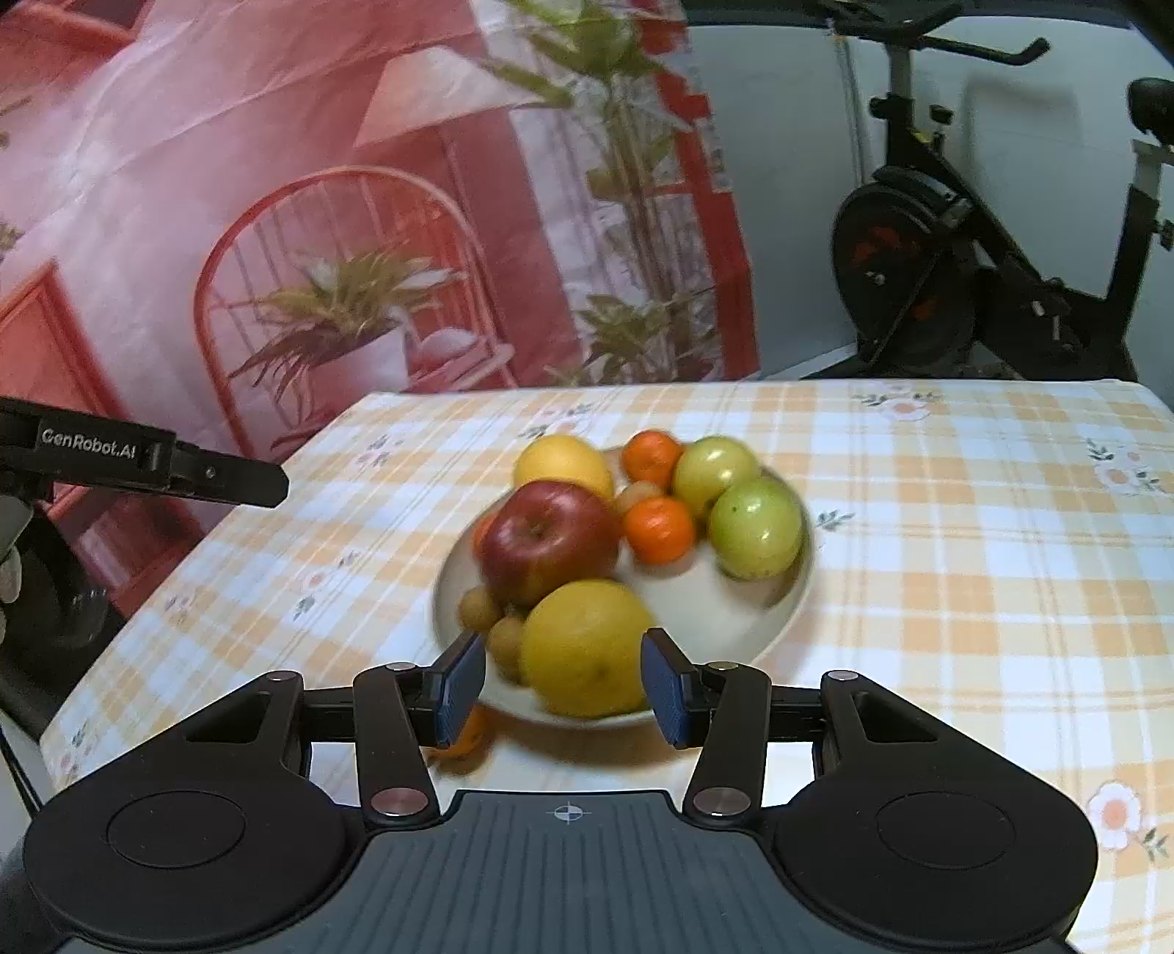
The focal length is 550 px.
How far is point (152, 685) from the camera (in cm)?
32.6
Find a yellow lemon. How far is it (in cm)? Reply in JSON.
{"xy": [587, 646], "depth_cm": 19.1}
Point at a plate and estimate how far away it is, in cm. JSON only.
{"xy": [797, 588], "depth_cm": 22.4}
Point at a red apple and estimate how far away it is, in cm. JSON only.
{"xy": [546, 540], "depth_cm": 24.2}
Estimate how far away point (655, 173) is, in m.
0.769
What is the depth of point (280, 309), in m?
0.613
